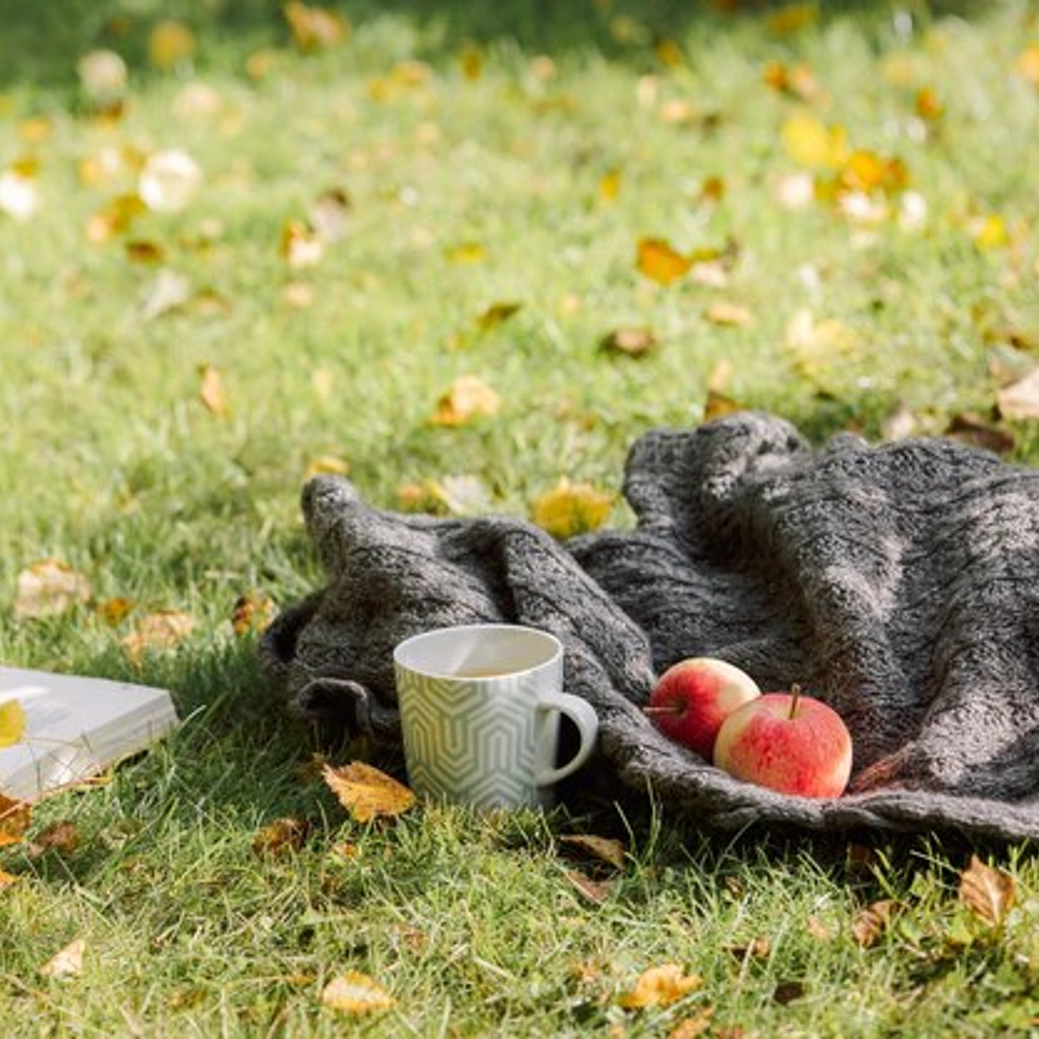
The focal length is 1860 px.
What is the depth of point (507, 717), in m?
1.88
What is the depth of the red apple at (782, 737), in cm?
180.4
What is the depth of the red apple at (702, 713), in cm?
195.2
